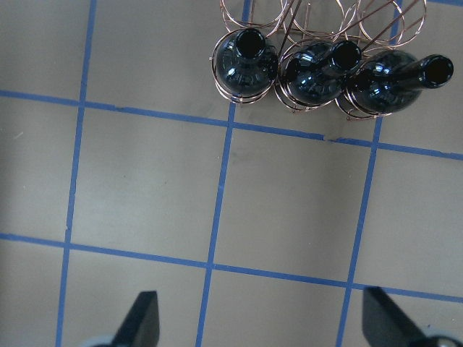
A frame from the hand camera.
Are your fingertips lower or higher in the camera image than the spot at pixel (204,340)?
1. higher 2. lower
1
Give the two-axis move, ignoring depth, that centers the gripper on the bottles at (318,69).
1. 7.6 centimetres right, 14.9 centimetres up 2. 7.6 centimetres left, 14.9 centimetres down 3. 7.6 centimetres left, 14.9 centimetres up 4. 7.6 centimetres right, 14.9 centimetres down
1
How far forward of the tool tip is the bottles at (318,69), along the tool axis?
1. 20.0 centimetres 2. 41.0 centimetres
1
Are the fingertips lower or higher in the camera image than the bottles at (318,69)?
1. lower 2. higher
1
